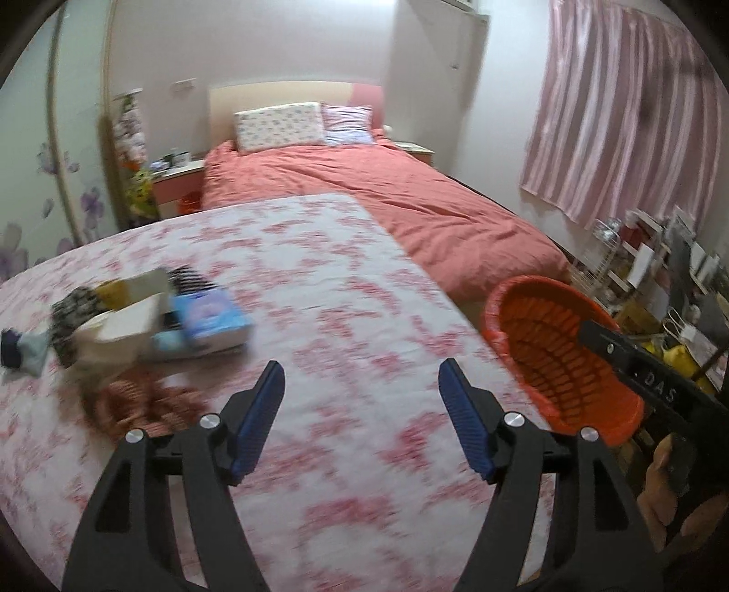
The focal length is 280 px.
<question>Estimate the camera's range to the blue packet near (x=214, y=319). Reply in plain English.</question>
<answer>The blue packet near (x=214, y=319) sits 20.2 cm from the camera.</answer>
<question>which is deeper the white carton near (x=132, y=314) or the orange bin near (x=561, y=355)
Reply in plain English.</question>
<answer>Of the white carton near (x=132, y=314) and the orange bin near (x=561, y=355), the more remote from the camera is the orange bin.</answer>
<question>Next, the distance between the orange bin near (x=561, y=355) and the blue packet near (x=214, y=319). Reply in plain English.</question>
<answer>The 3D distance between the orange bin near (x=561, y=355) and the blue packet near (x=214, y=319) comes to 51.8 cm.</answer>
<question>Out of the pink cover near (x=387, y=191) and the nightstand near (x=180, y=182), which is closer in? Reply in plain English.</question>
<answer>When the pink cover near (x=387, y=191) and the nightstand near (x=180, y=182) are compared by distance to the camera, the closer is the pink cover.</answer>
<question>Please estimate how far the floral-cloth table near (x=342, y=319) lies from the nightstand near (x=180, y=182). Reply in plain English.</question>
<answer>The direct distance between the floral-cloth table near (x=342, y=319) and the nightstand near (x=180, y=182) works out to 199.3 cm.</answer>
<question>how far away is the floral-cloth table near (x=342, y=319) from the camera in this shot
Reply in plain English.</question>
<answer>In camera coordinates, the floral-cloth table near (x=342, y=319) has a depth of 25.9 cm.</answer>
